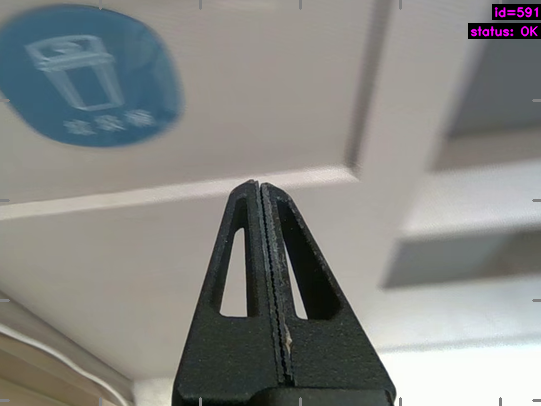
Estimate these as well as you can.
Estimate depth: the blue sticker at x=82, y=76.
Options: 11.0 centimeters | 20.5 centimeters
20.5 centimeters
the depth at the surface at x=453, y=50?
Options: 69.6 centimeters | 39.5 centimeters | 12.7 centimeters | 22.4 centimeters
22.4 centimeters
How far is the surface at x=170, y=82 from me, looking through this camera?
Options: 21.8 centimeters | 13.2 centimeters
21.8 centimeters
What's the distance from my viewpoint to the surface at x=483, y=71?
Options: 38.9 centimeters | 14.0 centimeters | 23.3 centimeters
38.9 centimeters
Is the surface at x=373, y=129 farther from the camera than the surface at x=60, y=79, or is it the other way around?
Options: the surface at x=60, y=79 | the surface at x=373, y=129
the surface at x=373, y=129
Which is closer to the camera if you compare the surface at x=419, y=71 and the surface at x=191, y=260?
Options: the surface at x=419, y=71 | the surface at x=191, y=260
the surface at x=419, y=71
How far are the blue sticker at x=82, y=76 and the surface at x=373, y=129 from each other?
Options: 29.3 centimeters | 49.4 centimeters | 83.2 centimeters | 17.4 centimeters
17.4 centimeters
